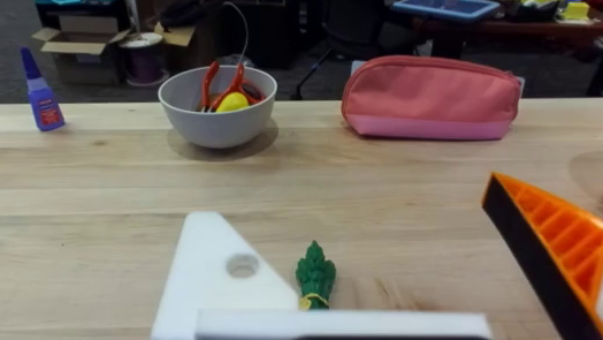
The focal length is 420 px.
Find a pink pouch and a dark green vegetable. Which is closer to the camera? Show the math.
Pink pouch: at (429, 95), depth ≈ 56.0 cm
Dark green vegetable: at (314, 274), depth ≈ 35.6 cm
Comparison: 35.6 < 56.0
Closer to the camera: dark green vegetable
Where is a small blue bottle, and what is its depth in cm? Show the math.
Pixel: (43, 93)
Opposite edges: (25, 48), (52, 130)
Apparent size = √((52 - 25)² + (130 - 48)²) = 86 px
Physical size ≈ 11.7 cm
Distance = focal length × physical size / apparent size = 420 × 11.7 / 86 = 57.1 cm
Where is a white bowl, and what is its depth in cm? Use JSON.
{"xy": [219, 129], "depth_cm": 51.4}
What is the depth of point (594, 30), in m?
1.39
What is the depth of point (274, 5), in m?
3.16
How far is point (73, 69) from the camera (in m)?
3.18
